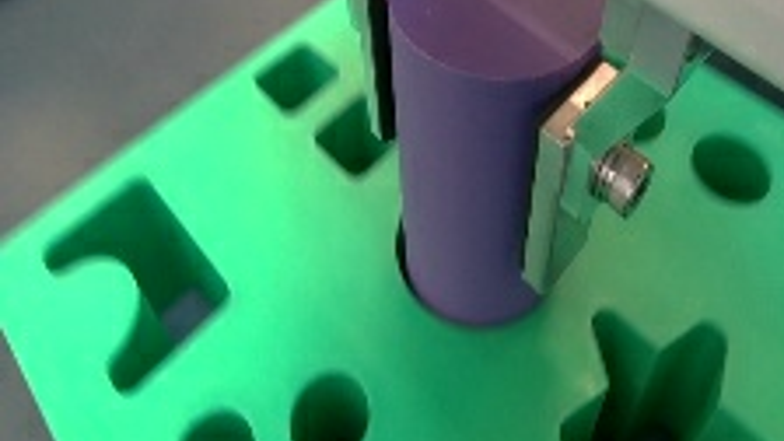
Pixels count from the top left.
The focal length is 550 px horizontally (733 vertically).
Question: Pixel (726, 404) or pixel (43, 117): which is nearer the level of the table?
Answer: pixel (43, 117)

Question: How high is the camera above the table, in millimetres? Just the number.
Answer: 185

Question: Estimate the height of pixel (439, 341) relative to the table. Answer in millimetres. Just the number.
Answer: 51

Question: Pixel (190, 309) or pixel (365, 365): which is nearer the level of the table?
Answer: pixel (190, 309)

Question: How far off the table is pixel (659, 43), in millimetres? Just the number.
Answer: 130

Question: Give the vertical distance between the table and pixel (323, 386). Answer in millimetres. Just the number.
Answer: 47

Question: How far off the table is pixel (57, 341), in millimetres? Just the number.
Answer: 51

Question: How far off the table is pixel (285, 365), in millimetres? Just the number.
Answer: 51

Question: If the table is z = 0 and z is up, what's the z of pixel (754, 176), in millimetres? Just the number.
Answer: 45

